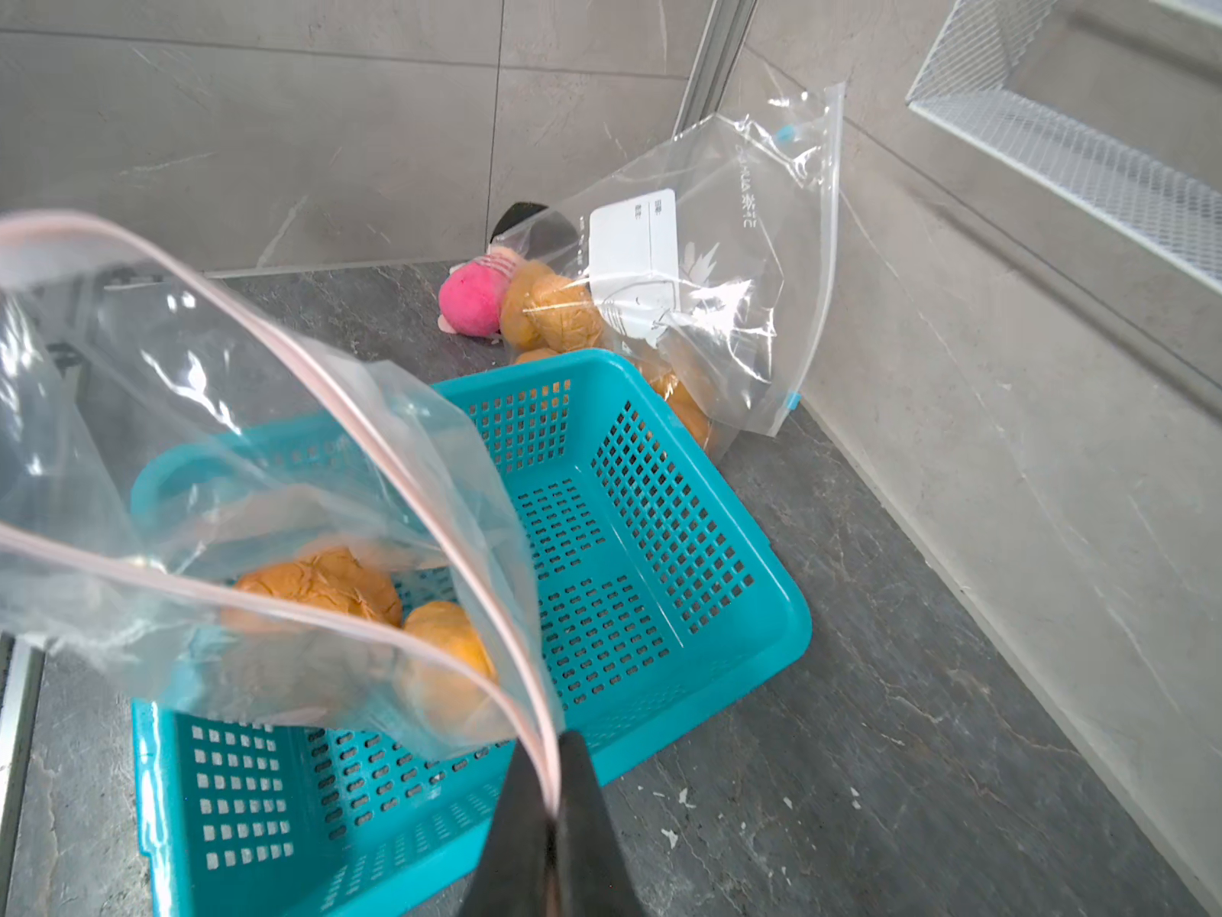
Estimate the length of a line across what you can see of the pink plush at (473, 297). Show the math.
Real size ≈ 8.6 cm
Opposite edges: (462, 333), (488, 251)
Size in the image = √((488 - 462)² + (333 - 251)²) = 86 px
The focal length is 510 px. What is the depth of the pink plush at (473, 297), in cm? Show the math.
Depth = focal length × real size / size in the image = 510 × 8.6 / 86 = 51.0 cm
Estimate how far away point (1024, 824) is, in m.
0.374
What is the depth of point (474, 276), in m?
0.527
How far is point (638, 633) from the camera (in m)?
0.399
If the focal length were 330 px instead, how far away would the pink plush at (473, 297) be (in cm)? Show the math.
Depth = focal length × real size / size in the image = 330 × 8.6 / 86 = 33.0 cm
